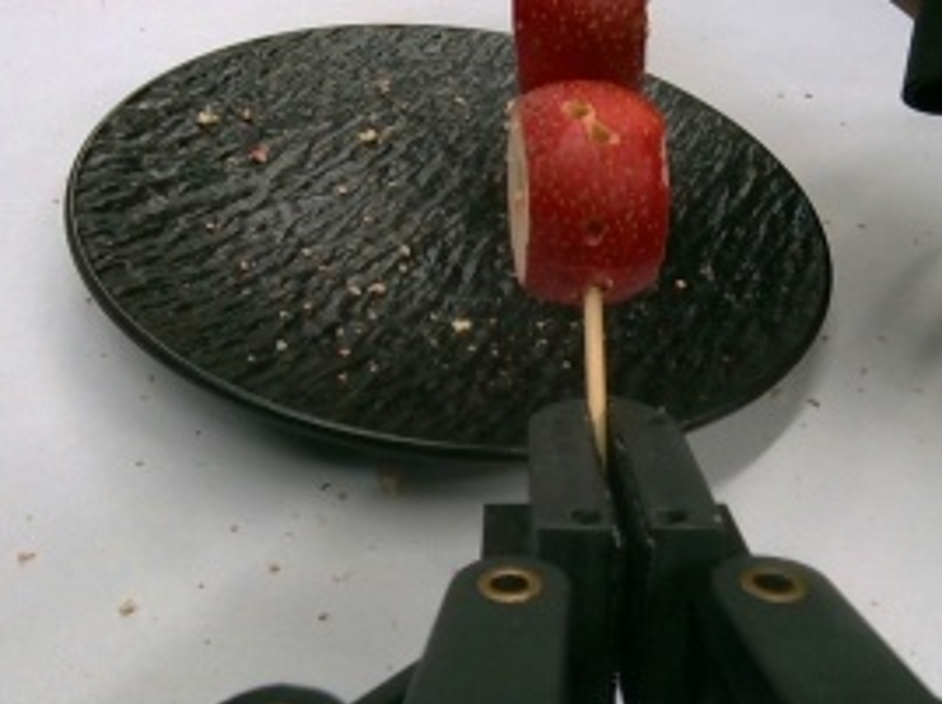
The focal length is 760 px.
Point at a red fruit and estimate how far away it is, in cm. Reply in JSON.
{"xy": [586, 152], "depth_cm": 9.4}
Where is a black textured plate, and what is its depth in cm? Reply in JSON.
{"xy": [288, 204], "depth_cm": 21.8}
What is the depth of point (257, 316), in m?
0.179
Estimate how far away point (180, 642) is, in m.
0.140
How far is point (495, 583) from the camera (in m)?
0.072
